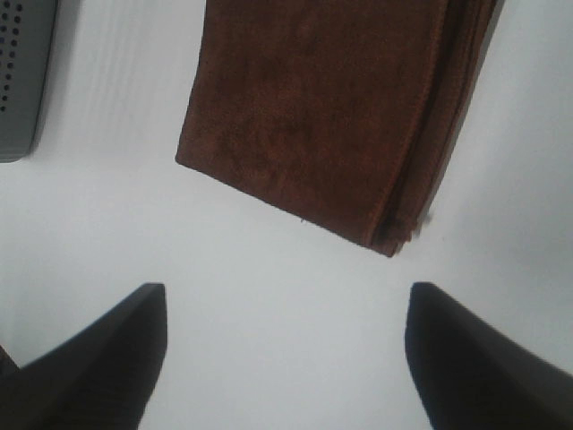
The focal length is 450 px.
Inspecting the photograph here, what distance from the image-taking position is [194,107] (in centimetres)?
30.8

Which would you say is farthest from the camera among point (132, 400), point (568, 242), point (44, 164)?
point (44, 164)

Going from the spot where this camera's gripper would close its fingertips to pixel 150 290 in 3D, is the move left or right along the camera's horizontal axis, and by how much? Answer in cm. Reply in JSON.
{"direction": "left", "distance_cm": 3.3}

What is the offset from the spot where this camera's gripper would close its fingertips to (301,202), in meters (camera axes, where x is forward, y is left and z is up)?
(0.141, -0.008, 0.030)

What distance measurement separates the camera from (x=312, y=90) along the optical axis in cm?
25.7

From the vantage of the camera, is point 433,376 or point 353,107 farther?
point 353,107

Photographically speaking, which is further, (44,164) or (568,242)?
(44,164)

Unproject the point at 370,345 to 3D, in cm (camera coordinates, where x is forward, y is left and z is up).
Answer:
(26.3, -4.9, -8.5)

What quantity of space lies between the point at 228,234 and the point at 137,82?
149 mm

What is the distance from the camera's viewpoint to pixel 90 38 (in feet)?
1.287

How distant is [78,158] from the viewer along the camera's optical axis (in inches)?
16.42

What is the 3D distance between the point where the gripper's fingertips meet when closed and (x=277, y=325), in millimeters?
188

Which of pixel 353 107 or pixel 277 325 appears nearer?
pixel 353 107

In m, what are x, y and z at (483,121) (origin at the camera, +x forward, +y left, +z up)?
(0.223, -0.097, 0.039)

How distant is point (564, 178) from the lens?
0.676 ft

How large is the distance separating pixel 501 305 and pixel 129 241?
0.289m

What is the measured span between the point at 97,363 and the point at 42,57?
1.423 feet

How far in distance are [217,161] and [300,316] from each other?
0.115 meters

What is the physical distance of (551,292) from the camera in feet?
0.694

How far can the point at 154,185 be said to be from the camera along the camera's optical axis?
361 mm

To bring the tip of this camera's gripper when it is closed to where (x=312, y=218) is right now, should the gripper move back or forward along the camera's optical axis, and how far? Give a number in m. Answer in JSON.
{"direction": "forward", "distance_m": 0.137}

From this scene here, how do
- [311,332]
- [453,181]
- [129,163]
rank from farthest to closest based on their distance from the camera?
1. [129,163]
2. [311,332]
3. [453,181]

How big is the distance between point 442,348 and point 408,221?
14.5 cm

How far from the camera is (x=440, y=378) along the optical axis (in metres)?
0.101

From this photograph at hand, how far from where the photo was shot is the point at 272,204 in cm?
27.3

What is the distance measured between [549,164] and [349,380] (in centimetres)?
16.3

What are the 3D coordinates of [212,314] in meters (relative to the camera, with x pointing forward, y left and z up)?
(0.334, 0.055, -0.086)
